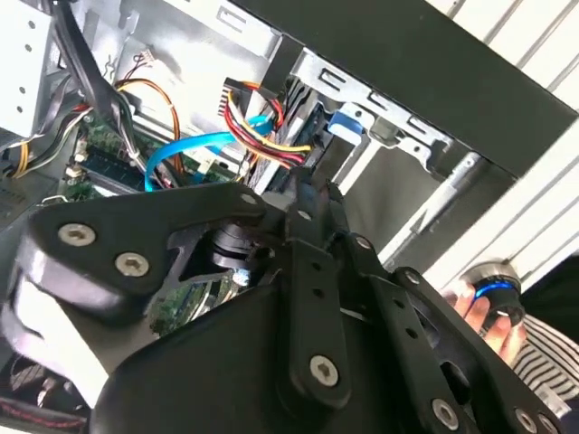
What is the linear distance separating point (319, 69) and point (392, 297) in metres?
0.101

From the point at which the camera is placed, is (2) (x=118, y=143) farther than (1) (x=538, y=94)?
Yes

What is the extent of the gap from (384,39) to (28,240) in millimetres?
135

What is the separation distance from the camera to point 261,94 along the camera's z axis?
6.09 inches

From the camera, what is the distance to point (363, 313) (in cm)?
9.9

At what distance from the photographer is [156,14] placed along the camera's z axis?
0.944 ft

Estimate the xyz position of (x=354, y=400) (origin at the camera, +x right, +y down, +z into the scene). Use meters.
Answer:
(0.013, 0.036, 0.069)

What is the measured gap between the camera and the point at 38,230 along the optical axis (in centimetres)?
6.5

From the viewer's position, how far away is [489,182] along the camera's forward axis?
0.569 ft

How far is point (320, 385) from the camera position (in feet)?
0.198

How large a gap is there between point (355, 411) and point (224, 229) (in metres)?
0.058

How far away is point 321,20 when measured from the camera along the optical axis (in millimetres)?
136

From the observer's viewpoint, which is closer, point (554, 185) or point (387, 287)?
point (387, 287)

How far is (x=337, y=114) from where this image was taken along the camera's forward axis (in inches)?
6.92

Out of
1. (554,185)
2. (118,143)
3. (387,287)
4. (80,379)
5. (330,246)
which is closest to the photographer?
(80,379)

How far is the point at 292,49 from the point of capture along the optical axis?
146 millimetres

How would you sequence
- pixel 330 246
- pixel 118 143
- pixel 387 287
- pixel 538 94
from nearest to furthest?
pixel 387 287
pixel 330 246
pixel 538 94
pixel 118 143

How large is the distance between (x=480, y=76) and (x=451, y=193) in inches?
2.28

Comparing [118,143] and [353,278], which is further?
[118,143]

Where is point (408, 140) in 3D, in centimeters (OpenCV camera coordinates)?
(6.0, -3.7, 17.8)

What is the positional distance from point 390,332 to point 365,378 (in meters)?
0.013

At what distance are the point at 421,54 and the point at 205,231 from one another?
4.39 inches

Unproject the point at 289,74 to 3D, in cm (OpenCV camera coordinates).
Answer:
(0.1, -6.0, 15.2)
